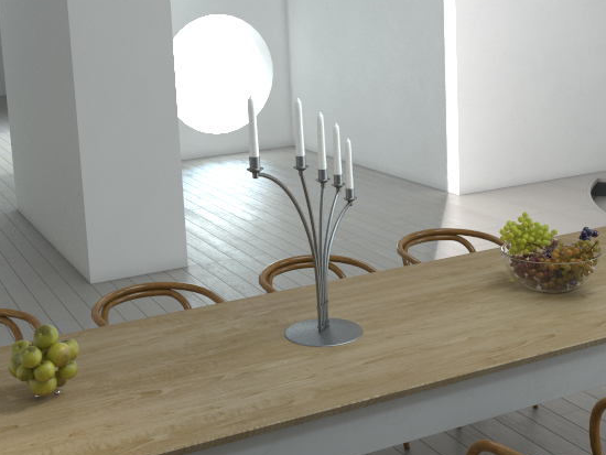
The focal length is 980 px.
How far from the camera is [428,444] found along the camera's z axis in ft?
14.0

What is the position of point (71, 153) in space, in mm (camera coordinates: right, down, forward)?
(-1601, -508, 6690)

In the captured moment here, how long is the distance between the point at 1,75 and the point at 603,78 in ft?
42.3

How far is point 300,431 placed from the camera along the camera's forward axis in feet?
9.19

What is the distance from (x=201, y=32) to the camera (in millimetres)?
18035

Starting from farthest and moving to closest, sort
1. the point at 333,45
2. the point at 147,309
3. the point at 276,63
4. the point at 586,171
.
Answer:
1. the point at 276,63
2. the point at 333,45
3. the point at 586,171
4. the point at 147,309

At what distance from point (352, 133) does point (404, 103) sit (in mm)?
1140

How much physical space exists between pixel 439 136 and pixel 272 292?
5371 millimetres

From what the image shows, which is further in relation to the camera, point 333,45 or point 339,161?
point 333,45

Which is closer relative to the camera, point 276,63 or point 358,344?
point 358,344

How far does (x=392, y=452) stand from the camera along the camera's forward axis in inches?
166

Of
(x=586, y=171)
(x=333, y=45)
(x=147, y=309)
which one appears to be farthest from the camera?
(x=333, y=45)

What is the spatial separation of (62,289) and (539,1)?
16.3ft

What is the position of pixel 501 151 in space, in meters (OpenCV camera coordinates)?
(1.80, -0.69, 8.87)

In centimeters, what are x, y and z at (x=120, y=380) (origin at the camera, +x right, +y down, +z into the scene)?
(-56, 47, 304)

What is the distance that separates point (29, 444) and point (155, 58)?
4270mm

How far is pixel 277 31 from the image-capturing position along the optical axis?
1125cm

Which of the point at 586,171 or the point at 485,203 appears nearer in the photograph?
the point at 485,203

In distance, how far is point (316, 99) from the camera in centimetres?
1092

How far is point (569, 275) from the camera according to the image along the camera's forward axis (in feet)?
11.4

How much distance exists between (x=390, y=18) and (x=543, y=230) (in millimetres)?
5945

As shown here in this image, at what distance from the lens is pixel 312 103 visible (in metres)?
11.0

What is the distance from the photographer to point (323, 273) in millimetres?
3324
